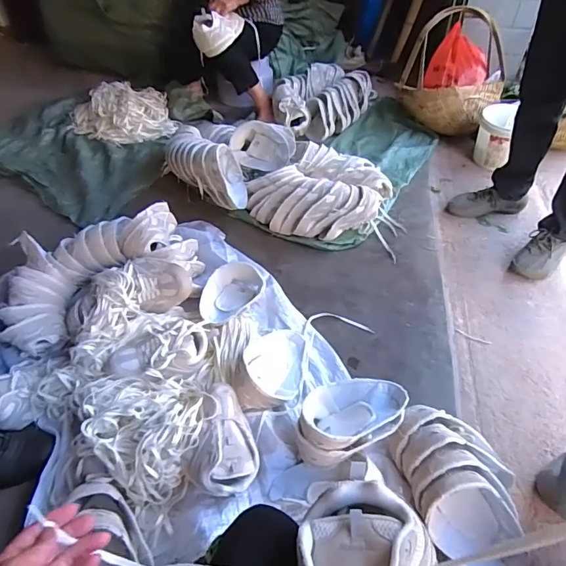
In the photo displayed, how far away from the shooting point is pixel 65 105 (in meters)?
2.235

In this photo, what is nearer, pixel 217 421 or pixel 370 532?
pixel 370 532

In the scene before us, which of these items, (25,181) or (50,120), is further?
(50,120)

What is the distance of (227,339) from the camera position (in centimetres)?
108.1

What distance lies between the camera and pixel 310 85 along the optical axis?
1987mm

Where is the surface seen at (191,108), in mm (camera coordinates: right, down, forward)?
(-427, -812, 2038)

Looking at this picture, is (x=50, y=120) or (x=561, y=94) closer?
(x=561, y=94)

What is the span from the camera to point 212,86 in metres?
2.145

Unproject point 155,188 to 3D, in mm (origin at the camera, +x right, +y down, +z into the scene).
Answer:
(-487, -362, 1668)

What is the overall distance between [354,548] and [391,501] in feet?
0.186

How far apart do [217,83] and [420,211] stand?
126.1 centimetres

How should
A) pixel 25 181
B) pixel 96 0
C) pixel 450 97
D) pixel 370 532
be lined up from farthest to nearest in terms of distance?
pixel 96 0, pixel 25 181, pixel 450 97, pixel 370 532

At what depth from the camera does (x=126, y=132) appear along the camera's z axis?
1.960m

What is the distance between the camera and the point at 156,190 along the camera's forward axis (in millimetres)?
1663

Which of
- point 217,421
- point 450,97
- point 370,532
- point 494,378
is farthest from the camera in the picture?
point 450,97

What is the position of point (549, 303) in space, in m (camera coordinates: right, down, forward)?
(0.745, 0.058, 1.225)

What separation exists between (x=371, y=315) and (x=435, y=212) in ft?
1.783

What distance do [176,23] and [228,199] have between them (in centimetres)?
130.0

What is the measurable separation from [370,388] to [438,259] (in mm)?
588

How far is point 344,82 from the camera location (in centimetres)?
192.4

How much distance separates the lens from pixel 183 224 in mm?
1470

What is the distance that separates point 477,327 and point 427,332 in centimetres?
14.1

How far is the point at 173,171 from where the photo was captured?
1624mm
